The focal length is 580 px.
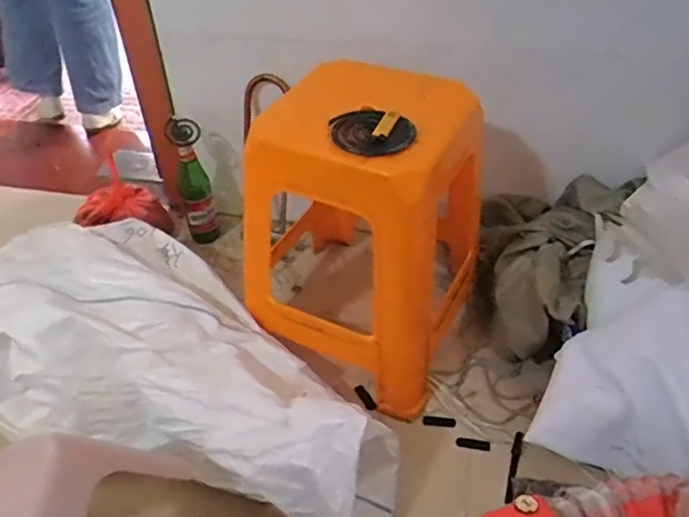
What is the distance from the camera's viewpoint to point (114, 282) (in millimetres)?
1038

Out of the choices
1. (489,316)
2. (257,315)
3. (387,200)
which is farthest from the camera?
(489,316)

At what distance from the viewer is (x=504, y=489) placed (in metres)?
0.99

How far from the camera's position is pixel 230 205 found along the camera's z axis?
1416mm

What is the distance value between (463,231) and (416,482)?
1.594ft

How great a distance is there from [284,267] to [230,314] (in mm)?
262

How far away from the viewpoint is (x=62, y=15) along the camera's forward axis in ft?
5.37

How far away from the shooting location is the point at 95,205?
1377 mm

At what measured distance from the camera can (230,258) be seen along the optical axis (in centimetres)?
139.0

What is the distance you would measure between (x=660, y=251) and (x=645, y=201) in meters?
0.10

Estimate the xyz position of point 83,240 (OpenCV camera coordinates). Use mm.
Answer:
(-498, -35, 1097)

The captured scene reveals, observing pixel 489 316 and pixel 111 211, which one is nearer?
pixel 489 316

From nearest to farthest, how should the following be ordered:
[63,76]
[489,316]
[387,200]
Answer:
[387,200], [489,316], [63,76]

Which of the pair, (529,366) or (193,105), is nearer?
(529,366)

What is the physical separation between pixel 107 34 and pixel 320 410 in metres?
1.44

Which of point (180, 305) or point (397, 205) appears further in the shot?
point (180, 305)

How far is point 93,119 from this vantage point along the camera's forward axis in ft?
6.00

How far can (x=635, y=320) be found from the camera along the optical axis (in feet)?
3.39

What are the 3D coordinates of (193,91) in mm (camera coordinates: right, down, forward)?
(-331, -366, 1275)

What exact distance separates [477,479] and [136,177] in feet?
3.92

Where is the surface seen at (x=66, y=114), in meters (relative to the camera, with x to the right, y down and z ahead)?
(-0.881, -0.454, 1.828)

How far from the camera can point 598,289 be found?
1.10 meters

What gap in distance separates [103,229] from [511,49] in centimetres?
93.3
